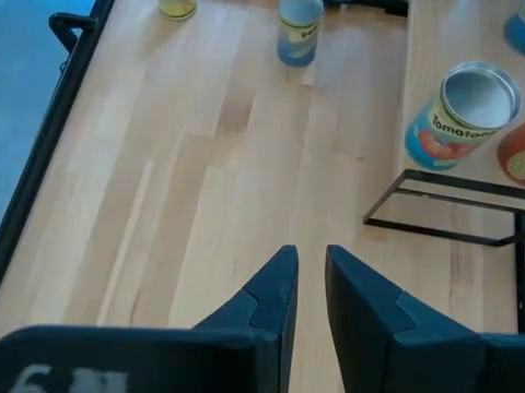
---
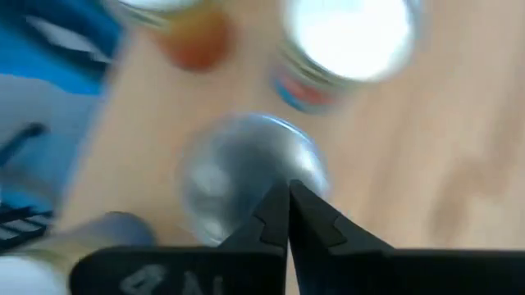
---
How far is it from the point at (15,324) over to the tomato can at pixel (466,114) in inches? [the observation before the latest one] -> approximately 23.3 inches
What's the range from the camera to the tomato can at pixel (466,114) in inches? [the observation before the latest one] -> approximately 11.7 inches
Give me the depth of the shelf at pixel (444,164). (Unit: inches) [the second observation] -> approximately 14.7 inches
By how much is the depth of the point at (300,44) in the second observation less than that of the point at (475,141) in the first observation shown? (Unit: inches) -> 7.2 inches
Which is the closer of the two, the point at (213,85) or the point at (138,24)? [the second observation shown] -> the point at (138,24)
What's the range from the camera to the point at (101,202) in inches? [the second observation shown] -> approximately 8.6 inches
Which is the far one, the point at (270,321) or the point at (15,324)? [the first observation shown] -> the point at (15,324)
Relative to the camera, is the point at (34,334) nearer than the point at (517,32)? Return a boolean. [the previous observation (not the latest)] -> true
